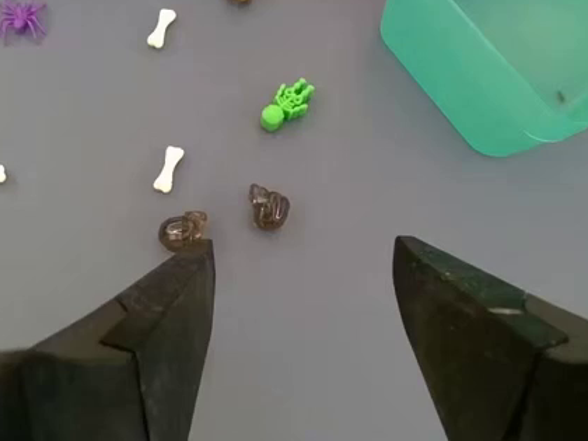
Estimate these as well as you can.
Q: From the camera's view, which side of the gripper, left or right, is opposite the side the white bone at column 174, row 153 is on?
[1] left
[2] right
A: 2
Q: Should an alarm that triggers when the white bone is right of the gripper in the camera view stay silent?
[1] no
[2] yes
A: 2
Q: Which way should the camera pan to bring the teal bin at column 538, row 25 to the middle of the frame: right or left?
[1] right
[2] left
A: 1
